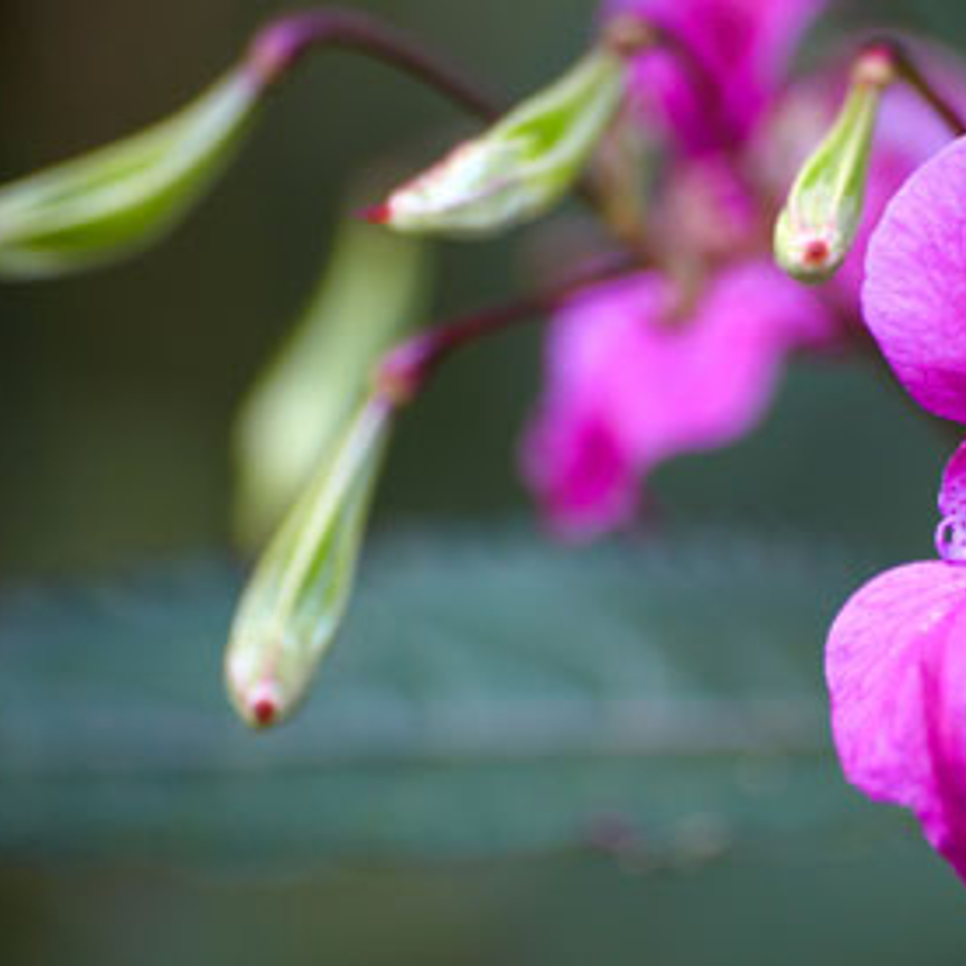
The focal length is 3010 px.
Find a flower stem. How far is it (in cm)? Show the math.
Position in the image: (470, 330)
Endpoints: (376, 383), (635, 260)
Size in pixels = sqrt((635 - 376)^2 + (383 - 260)^2) = 287 px
Physical size: about 1.6 cm
Depth = focal length * physical size / size in pixels = 3010 * 1.6 / 287 = 16.8 cm
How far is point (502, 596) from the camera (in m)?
0.213
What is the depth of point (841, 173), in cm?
14.7
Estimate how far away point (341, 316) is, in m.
0.216
